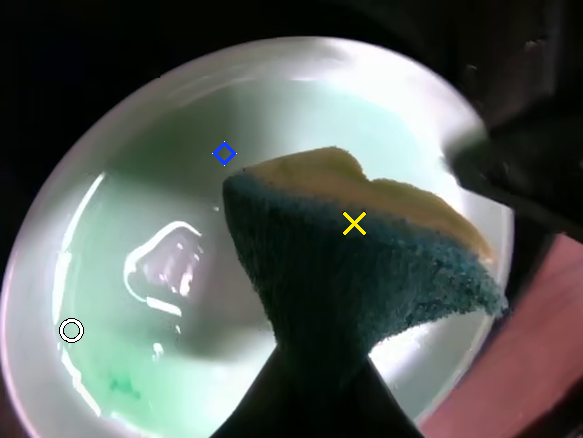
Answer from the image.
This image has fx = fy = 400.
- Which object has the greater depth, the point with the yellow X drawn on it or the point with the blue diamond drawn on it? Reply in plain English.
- the point with the blue diamond drawn on it
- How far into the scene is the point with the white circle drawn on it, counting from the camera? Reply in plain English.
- I'd say 134 mm.
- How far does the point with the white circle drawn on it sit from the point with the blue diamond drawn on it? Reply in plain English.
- The distance is about 77 mm.
